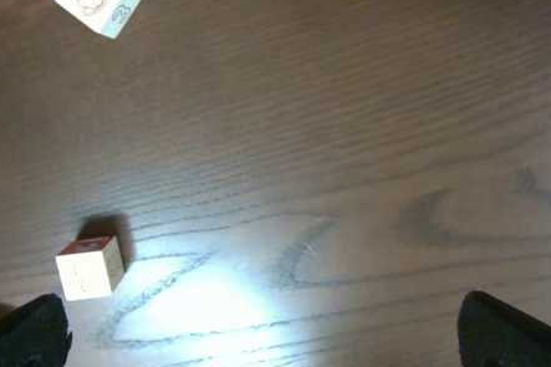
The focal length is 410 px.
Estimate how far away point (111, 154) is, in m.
0.266
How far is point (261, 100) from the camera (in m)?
0.258
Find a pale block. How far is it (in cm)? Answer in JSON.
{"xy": [90, 264], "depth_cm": 24.7}
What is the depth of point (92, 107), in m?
0.260
